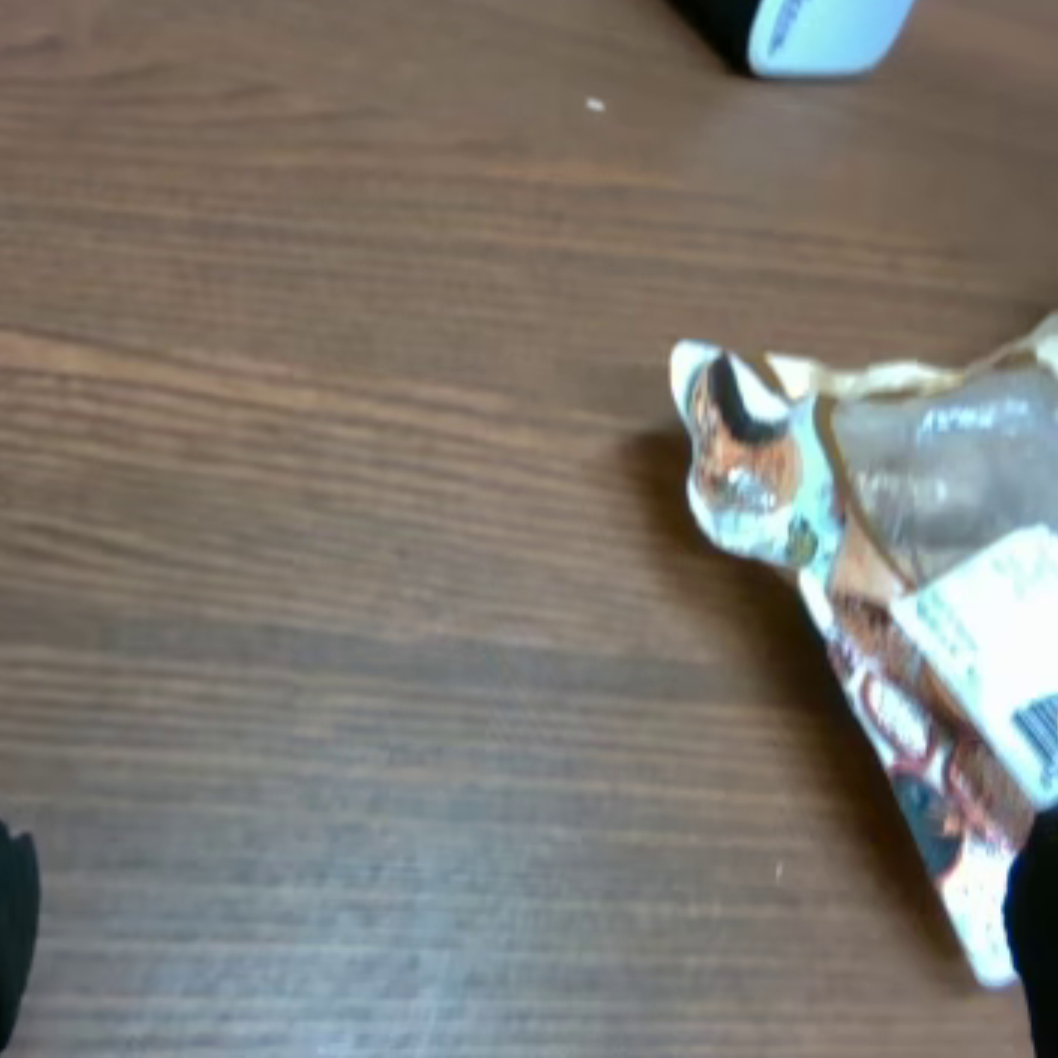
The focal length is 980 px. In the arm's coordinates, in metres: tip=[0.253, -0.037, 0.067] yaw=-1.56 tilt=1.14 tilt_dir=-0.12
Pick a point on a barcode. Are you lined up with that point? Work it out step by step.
Barcode: at (1035, 717)
Spot straight below the gripper: (340, 1023)
Error right in the image ≈ 0.126 m
Error up in the image ≈ 0.056 m
Image right, in the arm's axes = (cos(yaw), sin(yaw)) = (cos(-1.56), sin(-1.56)) = (0.011, -1.000)
Image up, in the arm's axes = (-sin(yaw), cos(yaw)) = (1.000, 0.011)
Move = error right × image right + error up × image up = 0.126 × (0.011, -1.000) + 0.056 × (1.000, 0.011) = (0.057, -0.125) m
Target = tip + move = (0.253, -0.037) + (0.057, -0.125) = (0.310, -0.162) m
Distance to move = √(0.057² + (-0.125)²) = 0.137 m
Lined up (within 0.02 m)? 0.137 ≥ 0.02, so no
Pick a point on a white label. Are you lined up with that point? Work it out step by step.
White label: at (1014, 627)
Spot straight below the gripper: (340, 1023)
Error right in the image ≈ 0.127 m
Error up in the image ≈ 0.076 m
Image right, in the arm's axes = (cos(yaw), sin(yaw)) = (cos(-1.56), sin(-1.56)) = (0.011, -1.000)
Image up, in the arm's axes = (-sin(yaw), cos(yaw)) = (1.000, 0.011)
Move = error right × image right + error up × image up = 0.127 × (0.011, -1.000) + 0.076 × (1.000, 0.011) = (0.077, -0.126) m
Target = tip + move = (0.253, -0.037) + (0.077, -0.126) = (0.330, -0.163) m
Distance to move = √(0.077² + (-0.126)²) = 0.148 m
Lined up (within 0.02 m)? 0.148 ≥ 0.02, so no
